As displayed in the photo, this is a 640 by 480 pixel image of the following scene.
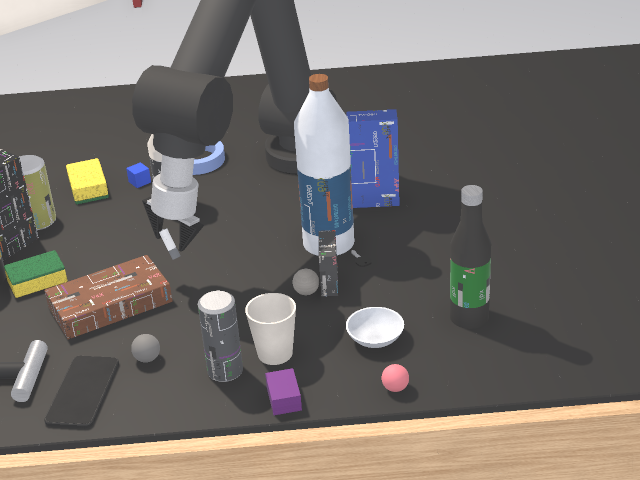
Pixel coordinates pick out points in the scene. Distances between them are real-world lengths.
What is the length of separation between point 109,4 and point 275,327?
3257 millimetres

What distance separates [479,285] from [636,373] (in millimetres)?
258

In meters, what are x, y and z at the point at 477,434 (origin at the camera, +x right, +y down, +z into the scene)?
(0.172, 0.212, 1.278)

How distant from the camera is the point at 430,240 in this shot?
1.99 meters

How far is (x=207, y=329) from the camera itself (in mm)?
1665

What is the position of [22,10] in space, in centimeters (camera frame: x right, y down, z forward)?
(-114.3, -88.1, 449.4)

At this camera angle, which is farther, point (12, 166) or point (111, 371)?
point (12, 166)

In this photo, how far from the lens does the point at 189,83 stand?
170.8cm

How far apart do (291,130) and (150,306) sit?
1.556 ft

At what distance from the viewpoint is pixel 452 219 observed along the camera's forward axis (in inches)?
80.30

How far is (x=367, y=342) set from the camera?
1735 mm

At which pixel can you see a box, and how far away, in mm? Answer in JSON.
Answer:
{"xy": [328, 263], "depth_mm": 1840}

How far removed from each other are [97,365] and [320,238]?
0.40 meters

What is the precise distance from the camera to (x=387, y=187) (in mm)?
2062

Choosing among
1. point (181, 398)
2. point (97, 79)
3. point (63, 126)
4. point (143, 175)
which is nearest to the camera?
point (181, 398)

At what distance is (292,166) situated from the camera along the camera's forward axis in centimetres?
218.1

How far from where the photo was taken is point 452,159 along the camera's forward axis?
7.241 feet

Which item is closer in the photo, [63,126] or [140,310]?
[140,310]

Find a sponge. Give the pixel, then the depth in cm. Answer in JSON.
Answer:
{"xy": [35, 273], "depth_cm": 192.0}
